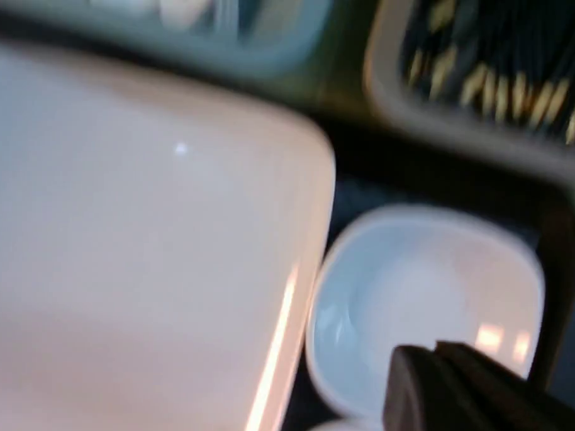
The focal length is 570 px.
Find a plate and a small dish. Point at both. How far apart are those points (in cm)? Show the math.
Plate: at (82, 252), depth ≈ 31.5 cm
Small dish: at (415, 283), depth ≈ 31.9 cm
Difference in the image plane ≈ 18.6 cm
Depth difference = 31.9 − 31.5 = 0.4 cm
Total distance = √(difference in the image plane² + depth difference²) = √(18.6² + 0.4²) = 18.6 cm
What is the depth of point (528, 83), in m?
0.320
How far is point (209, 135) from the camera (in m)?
0.314
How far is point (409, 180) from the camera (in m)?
0.326
